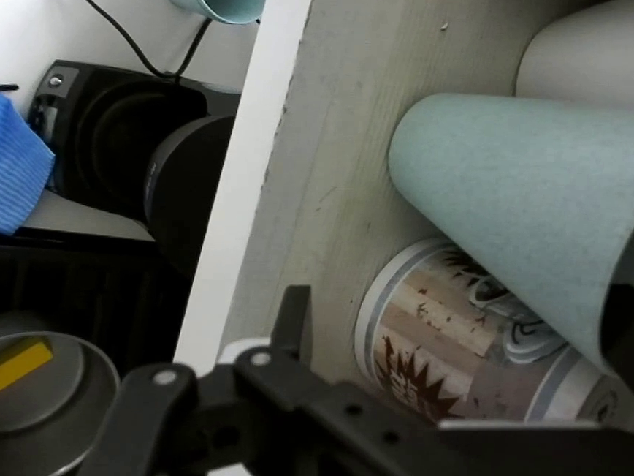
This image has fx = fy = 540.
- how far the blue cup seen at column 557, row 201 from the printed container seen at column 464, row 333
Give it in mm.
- Approx. 88 millimetres.
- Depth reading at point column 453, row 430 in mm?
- Approx. 92 millimetres.
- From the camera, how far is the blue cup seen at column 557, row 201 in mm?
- Approx. 155 millimetres.
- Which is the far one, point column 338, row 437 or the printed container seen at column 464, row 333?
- The printed container seen at column 464, row 333.
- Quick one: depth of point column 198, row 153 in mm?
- Approx. 421 millimetres.
